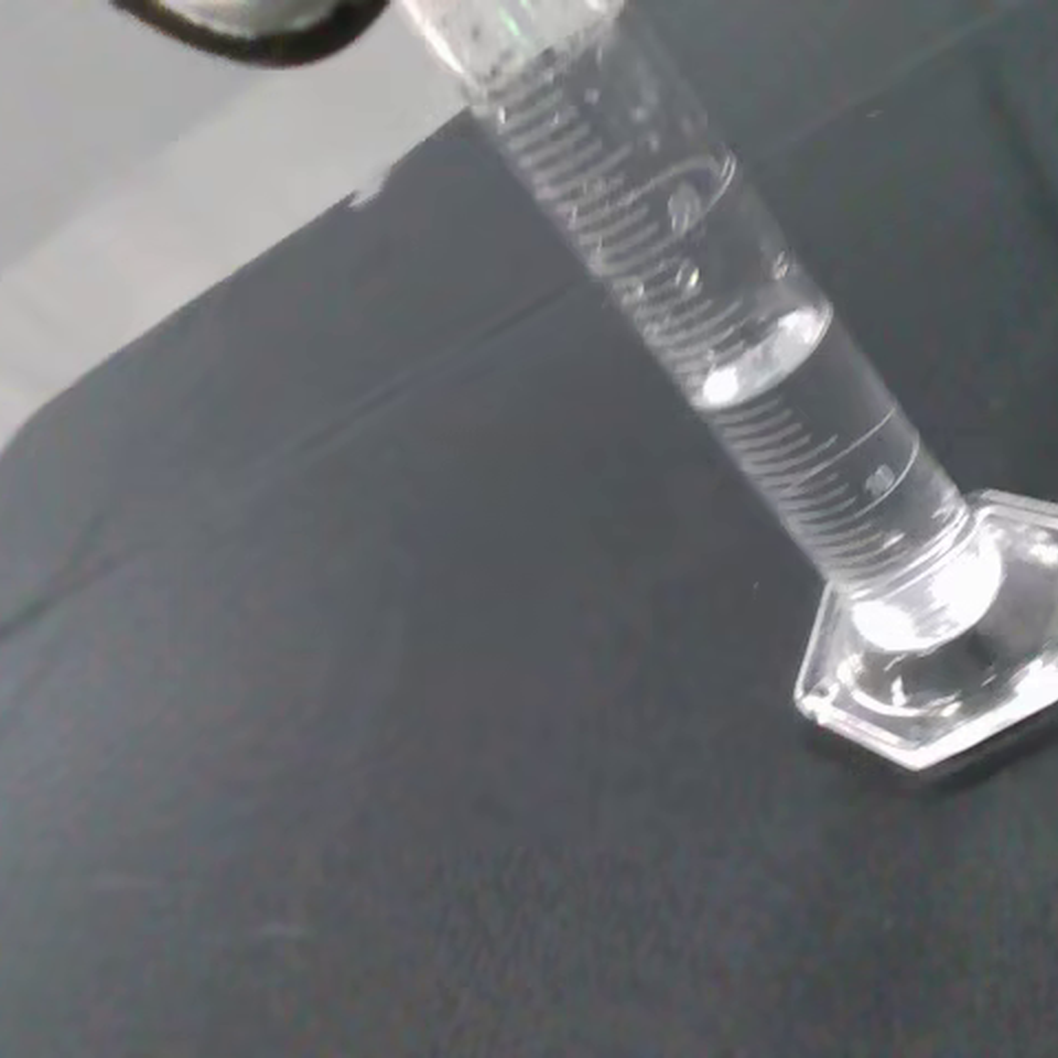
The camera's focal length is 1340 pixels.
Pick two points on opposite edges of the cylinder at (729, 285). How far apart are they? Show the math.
Real size: about 2.6 cm
Edge pixels: (643, 343), (788, 246)
Size in the image = sqrt((788 - 643)^2 + (343 - 246)^2) = 174 px
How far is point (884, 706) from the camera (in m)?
0.240
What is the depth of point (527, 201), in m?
0.602
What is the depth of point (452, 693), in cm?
34.4
